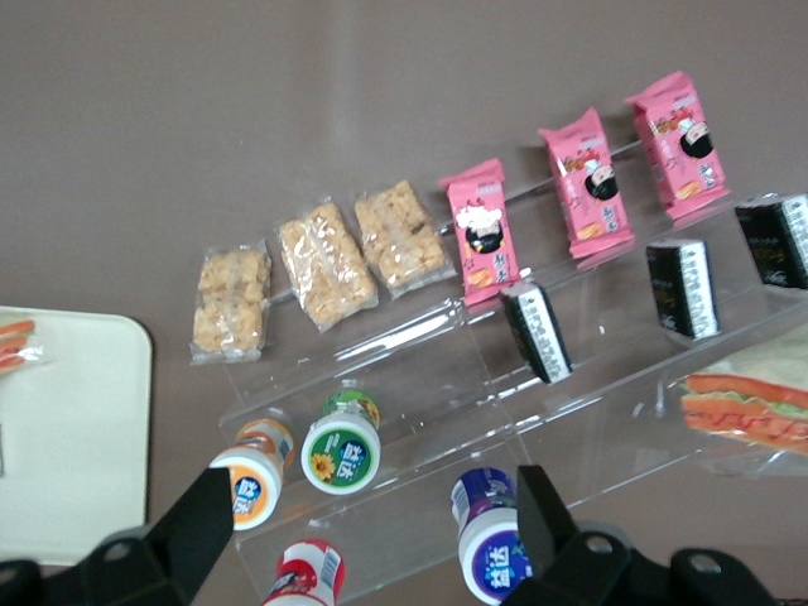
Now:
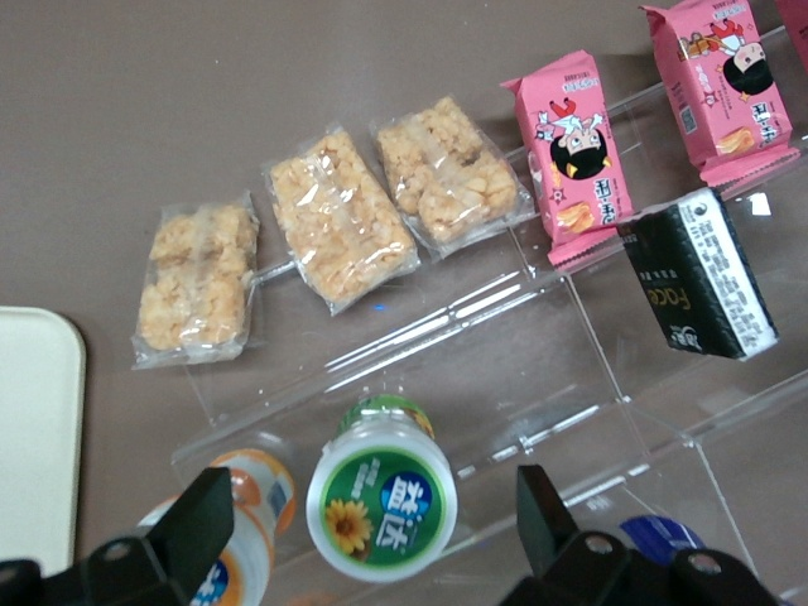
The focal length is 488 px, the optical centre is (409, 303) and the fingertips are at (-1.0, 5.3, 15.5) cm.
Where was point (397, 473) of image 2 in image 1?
[348, 441]
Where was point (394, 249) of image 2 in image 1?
[361, 293]
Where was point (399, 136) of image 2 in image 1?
[369, 209]
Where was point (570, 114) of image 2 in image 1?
[480, 209]
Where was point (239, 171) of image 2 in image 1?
[257, 222]
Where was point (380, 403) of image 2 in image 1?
[346, 397]
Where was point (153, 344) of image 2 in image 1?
[203, 348]
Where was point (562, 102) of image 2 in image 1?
[475, 201]
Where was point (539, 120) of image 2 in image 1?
[460, 212]
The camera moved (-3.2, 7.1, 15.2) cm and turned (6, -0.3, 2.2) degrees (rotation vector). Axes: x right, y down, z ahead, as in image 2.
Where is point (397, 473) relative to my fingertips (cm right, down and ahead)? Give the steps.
Match in image 1: (348, 441)
Lens distortion: small
With the camera's turn undone = (348, 441) rotated by (-6, 0.3, -2.2) degrees = (355, 500)
Disparity in x = 355 - 397 = -42 px
Pixels from centre = 355 - 409 = -54 px
Depth = (focal length * move right - pixels from centre * move ahead) / disparity = (488 * (-3.2) - (-54) * 15.2) / (-42) = (-1561.6 - (-820.8)) / (-42) = -740.8 / (-42) = 17.6 cm
Right of the camera = (x - centre x) * depth / focal length = (397 - 409) * 17.6 / 488 = -0.4 cm
Down from the camera = (y - centre y) * depth / focal length = (473 - 303) * 17.6 / 488 = 6.1 cm
From the fingertips = (right, down, depth) - fingertips = (-0.4, 6.1, 17.6) - (-1.0, 5.3, 15.5) = (0.6, 0.8, 2.1) cm
Between the fingers? no
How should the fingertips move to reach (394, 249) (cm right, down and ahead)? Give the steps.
Match in image 1: (361, 293)
Lens distortion: small
With the camera's turn undone = (361, 293) rotated by (-6, 0.3, -2.2) degrees = (364, 346)
Disparity in y = 346 - 249 = 97 px
Pixels from centre = 346 - 303 = 43 px
Depth = (focal length * move down - pixels from centre * move ahead) / disparity = (488 * 7.1 - 43 * 15.2) / 97 = (3464.8 - 653.6) / 97 = 2811.2 / 97 = 29.0 cm
Right of the camera = (x - centre x) * depth / focal length = (394 - 409) * 29.0 / 488 = -0.9 cm
Down from the camera = (y - centre y) * depth / focal length = (249 - 303) * 29.0 / 488 = -3.2 cm
From the fingertips = (right, down, depth) - fingertips = (-0.9, -3.2, 29.0) - (-1.0, 5.3, 15.5) = (0.1, -8.5, 13.5) cm
Between the fingers? no
